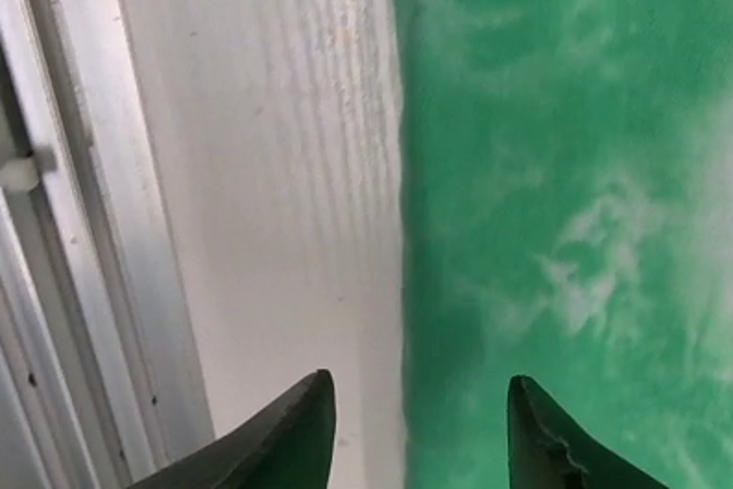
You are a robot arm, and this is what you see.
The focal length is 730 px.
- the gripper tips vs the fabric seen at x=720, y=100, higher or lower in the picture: lower
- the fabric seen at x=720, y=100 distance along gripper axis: 47mm
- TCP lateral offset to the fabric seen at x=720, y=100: 62mm right
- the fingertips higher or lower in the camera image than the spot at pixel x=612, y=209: lower
